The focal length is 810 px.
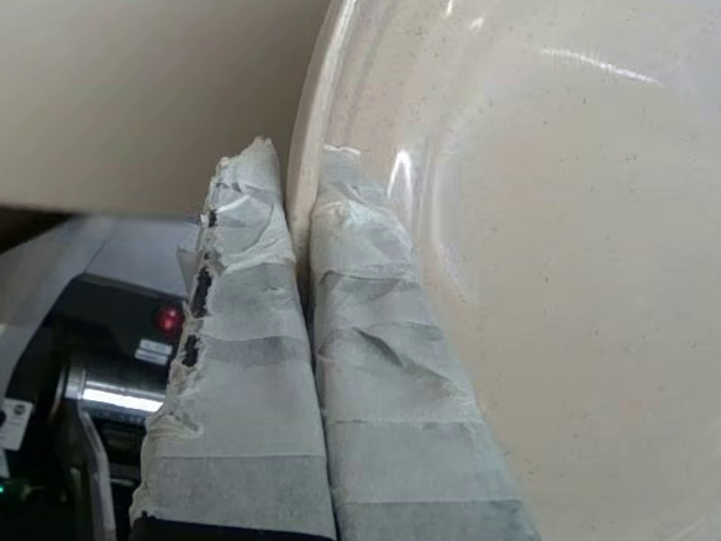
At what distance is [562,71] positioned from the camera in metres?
0.178

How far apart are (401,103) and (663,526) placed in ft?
0.409

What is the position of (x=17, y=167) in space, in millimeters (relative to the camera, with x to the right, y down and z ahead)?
(-91, -28, 201)

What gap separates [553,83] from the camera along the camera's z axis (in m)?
0.178

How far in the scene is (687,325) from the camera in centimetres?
20.5

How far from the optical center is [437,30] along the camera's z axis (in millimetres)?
160

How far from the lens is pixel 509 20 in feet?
0.557

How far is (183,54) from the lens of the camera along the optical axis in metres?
0.217

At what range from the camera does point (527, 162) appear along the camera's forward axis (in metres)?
0.180

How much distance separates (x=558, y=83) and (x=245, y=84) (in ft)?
0.301

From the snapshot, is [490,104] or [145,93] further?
[145,93]

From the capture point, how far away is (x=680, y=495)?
0.691 feet

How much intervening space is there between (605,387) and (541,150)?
0.195 feet

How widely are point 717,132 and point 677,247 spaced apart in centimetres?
2.8

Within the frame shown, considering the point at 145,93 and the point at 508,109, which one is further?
the point at 145,93

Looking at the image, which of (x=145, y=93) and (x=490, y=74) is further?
(x=145, y=93)

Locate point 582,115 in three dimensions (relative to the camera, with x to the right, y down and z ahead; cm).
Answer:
(4.8, -3.4, 18.2)

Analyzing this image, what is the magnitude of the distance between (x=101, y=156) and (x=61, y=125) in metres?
0.014

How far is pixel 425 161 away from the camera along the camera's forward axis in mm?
167

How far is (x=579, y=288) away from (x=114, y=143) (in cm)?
12.5

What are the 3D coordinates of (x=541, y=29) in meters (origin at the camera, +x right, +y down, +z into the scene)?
(0.038, -0.052, 0.174)
